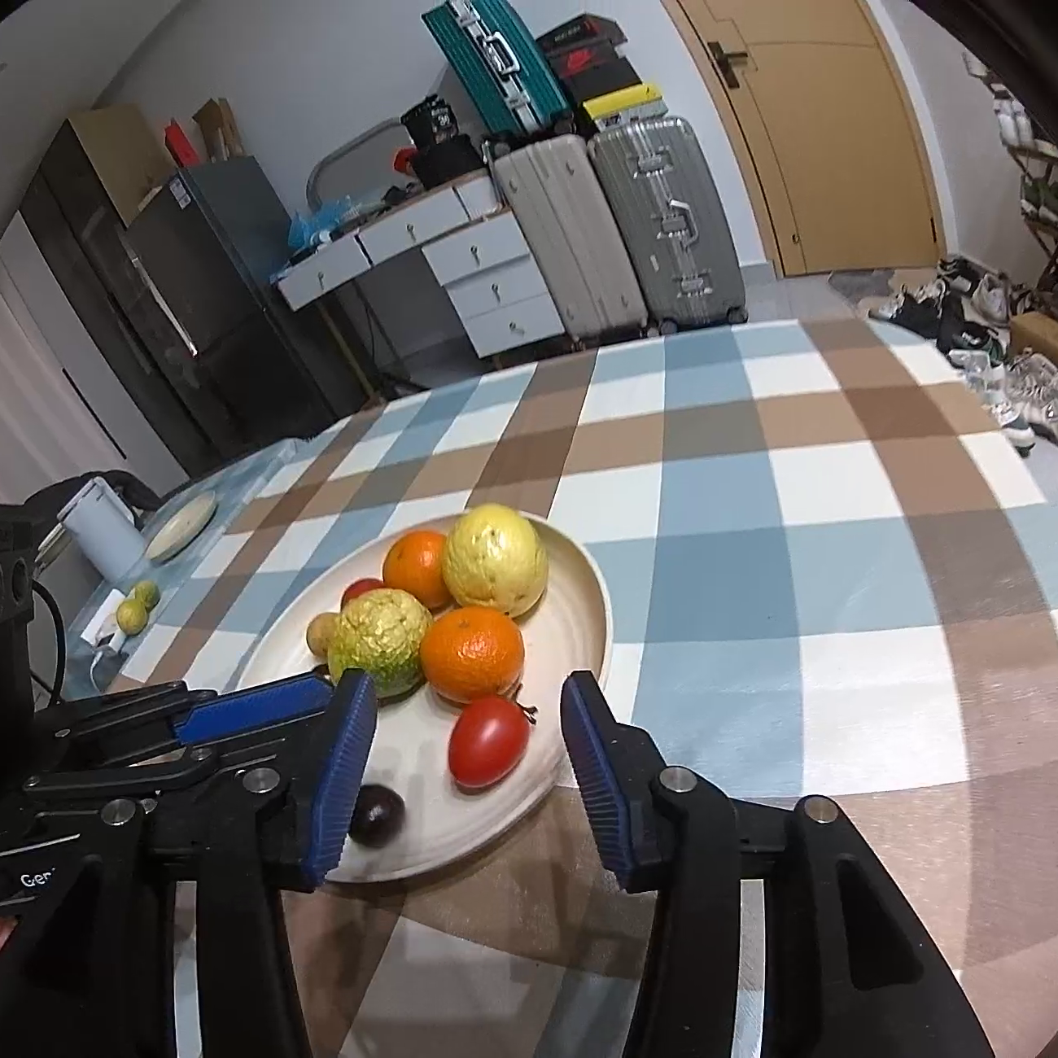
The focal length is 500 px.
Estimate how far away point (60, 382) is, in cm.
237.0
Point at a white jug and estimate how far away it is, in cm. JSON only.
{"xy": [98, 530], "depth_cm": 92.8}
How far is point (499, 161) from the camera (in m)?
1.198
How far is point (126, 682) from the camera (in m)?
0.385
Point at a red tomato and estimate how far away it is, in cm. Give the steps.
Position in the image: (487, 741)
Edge pixels: (451, 734), (522, 758)
Span in the image = sqrt((522 - 451)^2 + (758 - 734)^2) = 75 px
True span: about 2.6 cm
Distance = focal length * true span / span in the image = 500 * 2.6 / 75 = 17.3 cm
